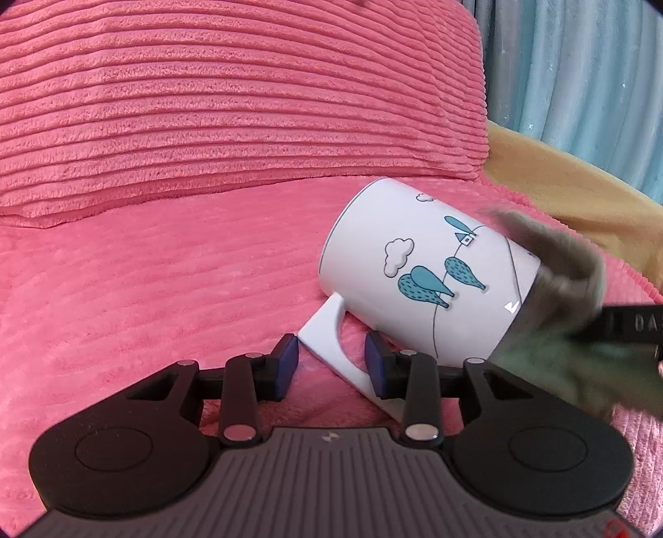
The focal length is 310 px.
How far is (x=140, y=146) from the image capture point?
228 millimetres

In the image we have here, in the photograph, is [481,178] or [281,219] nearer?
[281,219]

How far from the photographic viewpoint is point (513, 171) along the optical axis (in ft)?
1.87

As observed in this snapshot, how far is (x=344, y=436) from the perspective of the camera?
0.06 metres

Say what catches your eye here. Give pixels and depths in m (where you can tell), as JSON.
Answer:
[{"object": "pink ribbed blanket", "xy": [165, 269], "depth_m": 0.184}, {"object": "green cloth", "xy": [555, 314]}, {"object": "matching pink cushion", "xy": [228, 91], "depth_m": 0.255}]

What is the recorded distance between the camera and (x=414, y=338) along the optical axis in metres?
0.12

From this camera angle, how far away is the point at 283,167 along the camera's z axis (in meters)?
0.33

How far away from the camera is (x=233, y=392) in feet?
0.25

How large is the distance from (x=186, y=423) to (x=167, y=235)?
19.3 cm

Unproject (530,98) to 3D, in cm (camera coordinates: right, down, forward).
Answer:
(50.2, -43.9, 56.8)

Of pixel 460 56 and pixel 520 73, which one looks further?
pixel 520 73

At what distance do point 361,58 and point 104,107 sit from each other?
0.30 metres

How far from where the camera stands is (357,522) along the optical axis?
3.8 cm

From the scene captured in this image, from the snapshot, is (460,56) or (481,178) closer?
(460,56)

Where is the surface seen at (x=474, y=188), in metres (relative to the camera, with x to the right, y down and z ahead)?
(0.258, -0.151, 0.502)

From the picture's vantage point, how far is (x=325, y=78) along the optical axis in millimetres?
310

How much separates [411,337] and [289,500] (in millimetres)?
93
